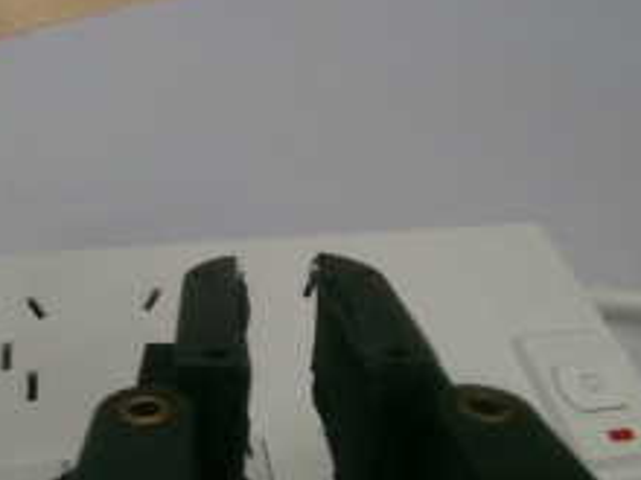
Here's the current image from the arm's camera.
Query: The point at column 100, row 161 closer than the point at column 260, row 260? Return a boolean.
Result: false
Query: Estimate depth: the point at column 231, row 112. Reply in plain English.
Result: 26.8 cm, roughly.
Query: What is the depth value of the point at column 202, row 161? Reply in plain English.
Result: The point at column 202, row 161 sits about 24.3 cm away.
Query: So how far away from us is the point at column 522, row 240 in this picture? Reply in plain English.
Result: The camera is 21.1 cm from the point at column 522, row 240.
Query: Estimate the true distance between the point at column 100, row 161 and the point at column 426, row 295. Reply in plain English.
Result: Looks like 12.9 cm.
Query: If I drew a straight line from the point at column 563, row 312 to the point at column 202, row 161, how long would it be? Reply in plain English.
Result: It comes to 13.5 cm.
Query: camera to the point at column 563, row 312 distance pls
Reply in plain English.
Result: Roughly 19.3 cm.
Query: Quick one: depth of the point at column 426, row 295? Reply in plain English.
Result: Depth: 18.6 cm.
